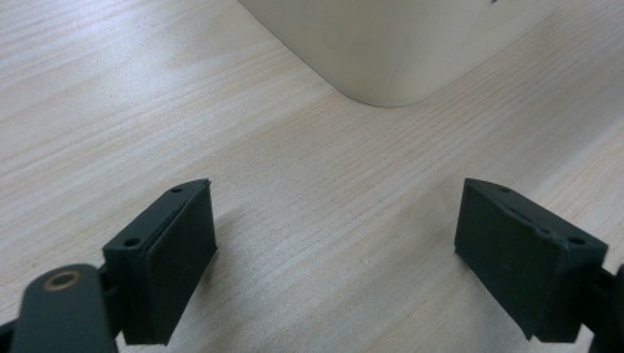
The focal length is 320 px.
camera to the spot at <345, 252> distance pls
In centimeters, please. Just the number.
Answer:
10.4
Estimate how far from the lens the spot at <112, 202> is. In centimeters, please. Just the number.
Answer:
11.1
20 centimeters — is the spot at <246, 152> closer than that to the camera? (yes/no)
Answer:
Yes
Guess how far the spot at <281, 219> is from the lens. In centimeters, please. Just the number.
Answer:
10.9
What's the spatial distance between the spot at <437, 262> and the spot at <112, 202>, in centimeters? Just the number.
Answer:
11.2
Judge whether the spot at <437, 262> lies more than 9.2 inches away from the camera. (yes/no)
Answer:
No
